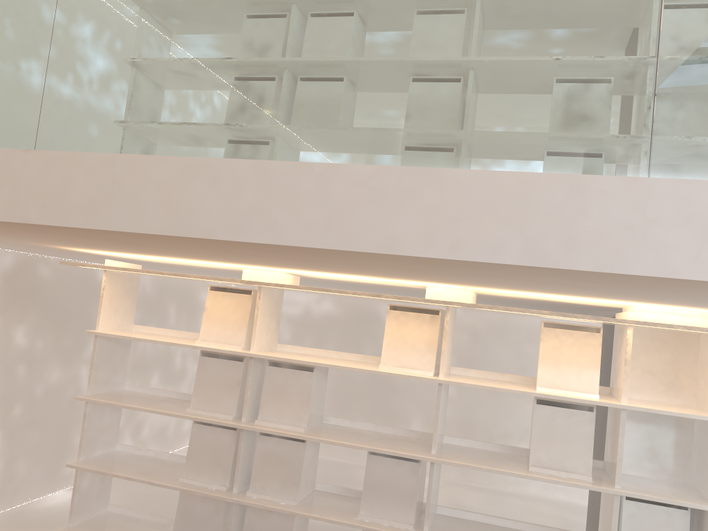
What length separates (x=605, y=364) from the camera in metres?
4.24

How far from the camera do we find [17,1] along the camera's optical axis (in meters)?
2.05

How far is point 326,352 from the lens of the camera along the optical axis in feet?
10.2

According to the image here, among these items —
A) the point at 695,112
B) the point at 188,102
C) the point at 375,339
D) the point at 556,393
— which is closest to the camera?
the point at 695,112

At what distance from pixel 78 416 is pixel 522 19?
15.4ft

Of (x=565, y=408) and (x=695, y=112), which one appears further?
(x=565, y=408)

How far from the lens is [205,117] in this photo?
5.95ft

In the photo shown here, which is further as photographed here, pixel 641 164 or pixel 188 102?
pixel 188 102

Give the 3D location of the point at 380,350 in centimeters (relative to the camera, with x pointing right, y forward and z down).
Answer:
(30, 692, 96)

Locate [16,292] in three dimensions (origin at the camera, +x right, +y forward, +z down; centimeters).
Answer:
(-235, 427, 19)

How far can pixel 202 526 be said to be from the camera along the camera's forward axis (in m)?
2.93

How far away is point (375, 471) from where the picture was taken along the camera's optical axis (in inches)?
108

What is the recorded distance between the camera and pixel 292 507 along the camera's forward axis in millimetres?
2742

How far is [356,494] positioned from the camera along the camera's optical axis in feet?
9.86

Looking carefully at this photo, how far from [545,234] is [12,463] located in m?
4.37

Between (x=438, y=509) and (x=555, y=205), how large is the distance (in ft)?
6.43

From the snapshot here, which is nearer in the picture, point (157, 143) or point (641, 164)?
point (641, 164)

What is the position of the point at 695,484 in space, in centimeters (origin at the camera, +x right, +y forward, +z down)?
(142, 254, 91)

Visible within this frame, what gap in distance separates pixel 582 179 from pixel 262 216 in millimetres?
797

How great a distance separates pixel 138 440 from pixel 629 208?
5.48m

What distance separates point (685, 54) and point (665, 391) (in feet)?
5.55

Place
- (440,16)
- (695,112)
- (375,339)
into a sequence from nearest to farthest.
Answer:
(695,112) → (440,16) → (375,339)

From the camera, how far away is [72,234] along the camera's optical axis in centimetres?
203
